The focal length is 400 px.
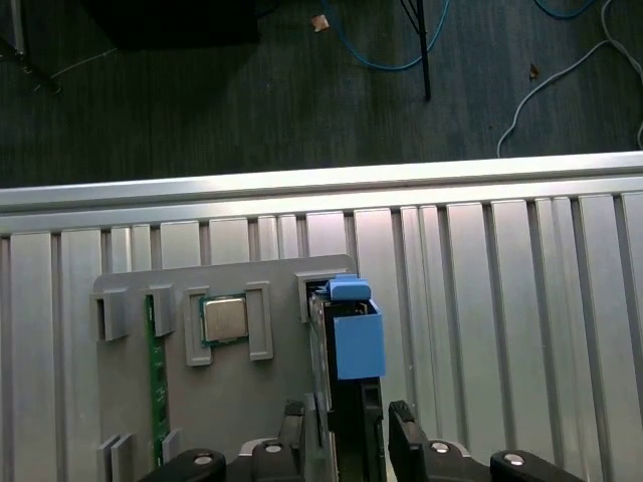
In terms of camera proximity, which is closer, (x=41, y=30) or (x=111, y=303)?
(x=111, y=303)

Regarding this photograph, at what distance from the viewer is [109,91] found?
1.120 metres

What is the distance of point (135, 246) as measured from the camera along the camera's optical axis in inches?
12.44

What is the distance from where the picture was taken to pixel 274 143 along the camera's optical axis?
113.4cm

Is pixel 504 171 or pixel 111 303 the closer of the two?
pixel 111 303

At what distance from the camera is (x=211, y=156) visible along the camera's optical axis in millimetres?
1117

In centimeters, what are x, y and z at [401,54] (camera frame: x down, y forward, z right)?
(-57.7, 119.4, 24.1)

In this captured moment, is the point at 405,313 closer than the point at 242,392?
No

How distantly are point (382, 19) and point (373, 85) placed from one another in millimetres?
217

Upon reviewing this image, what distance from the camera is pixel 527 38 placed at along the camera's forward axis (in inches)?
48.64

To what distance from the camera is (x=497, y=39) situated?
1228 mm

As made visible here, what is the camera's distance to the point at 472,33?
48.20 inches

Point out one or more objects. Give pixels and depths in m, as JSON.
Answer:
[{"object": "chip", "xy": [224, 318], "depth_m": 0.300}, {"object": "green memory stick", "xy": [157, 386], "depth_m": 0.286}]

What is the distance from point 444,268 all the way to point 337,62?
1.015 meters

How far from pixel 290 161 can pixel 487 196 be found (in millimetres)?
849

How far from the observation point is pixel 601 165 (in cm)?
34.5

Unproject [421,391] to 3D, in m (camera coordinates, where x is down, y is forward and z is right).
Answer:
(0.118, 0.322, 0.081)

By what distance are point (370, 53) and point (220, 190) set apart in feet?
3.410
